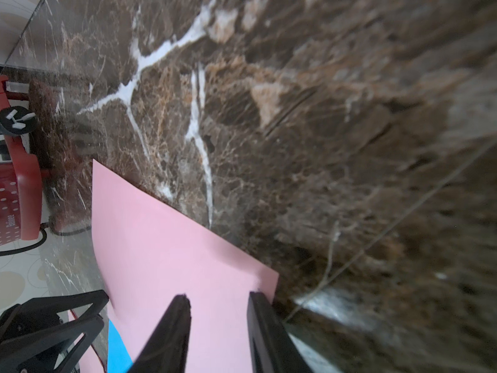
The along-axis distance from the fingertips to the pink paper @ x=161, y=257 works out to 5cm.
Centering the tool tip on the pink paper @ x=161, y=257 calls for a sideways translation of 4cm left.
